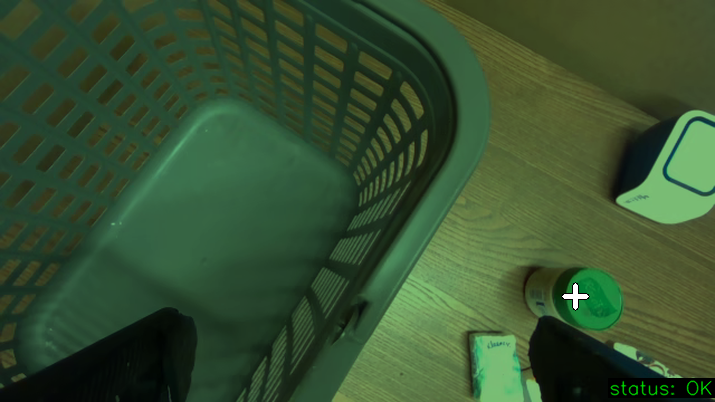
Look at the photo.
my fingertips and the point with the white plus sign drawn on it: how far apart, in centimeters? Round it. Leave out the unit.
38
